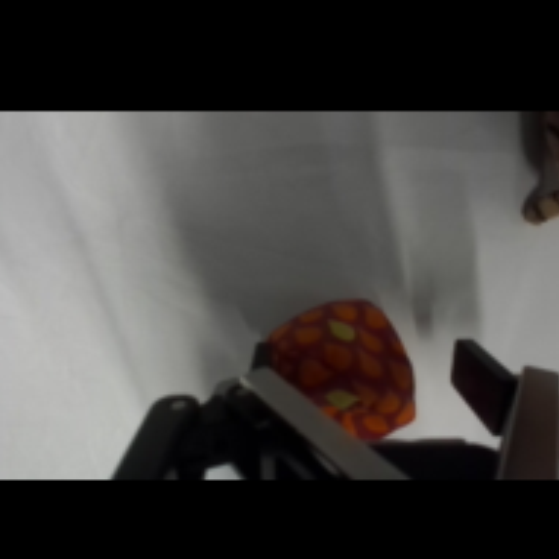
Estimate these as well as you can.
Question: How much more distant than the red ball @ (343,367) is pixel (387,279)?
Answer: Around 4 cm, I think.

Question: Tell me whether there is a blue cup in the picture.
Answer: No, there isn't.

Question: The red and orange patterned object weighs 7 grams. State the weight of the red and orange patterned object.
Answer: 7 grams

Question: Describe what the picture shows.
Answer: A robot gripper reaches toward a rounded red and orange patterned object on a white cloth-like surface, with part of a brown object at the right edge.

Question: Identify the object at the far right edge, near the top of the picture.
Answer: It is a brown object, only partly in view, with a rounded lower end.

